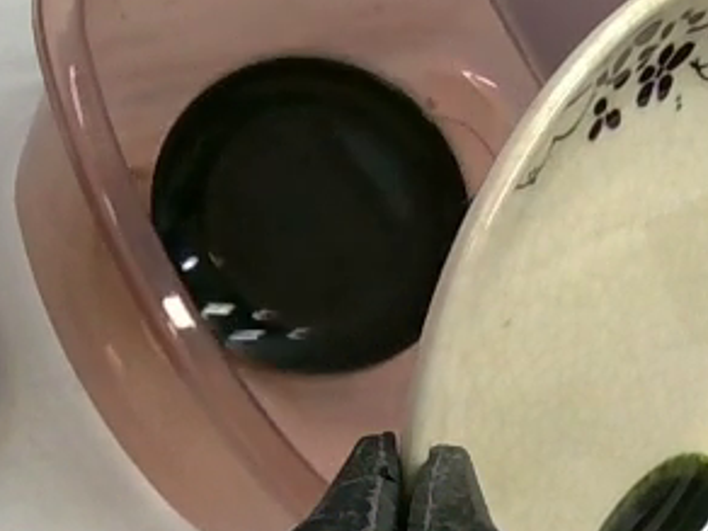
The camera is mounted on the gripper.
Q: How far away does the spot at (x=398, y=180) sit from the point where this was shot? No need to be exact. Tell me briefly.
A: Seen from the camera, the spot at (x=398, y=180) lies at a depth of 54 cm.
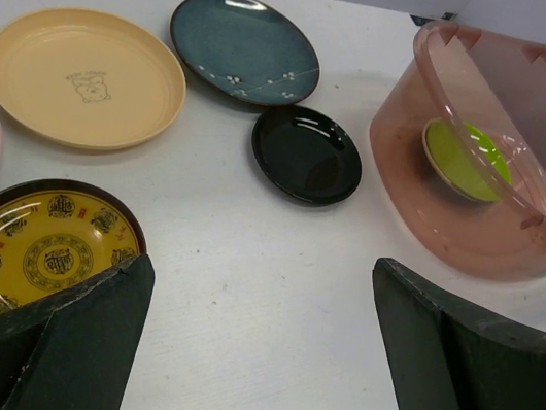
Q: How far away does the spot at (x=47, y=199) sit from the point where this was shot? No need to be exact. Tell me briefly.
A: Seen from the camera, the spot at (x=47, y=199) lies at a depth of 37 cm.
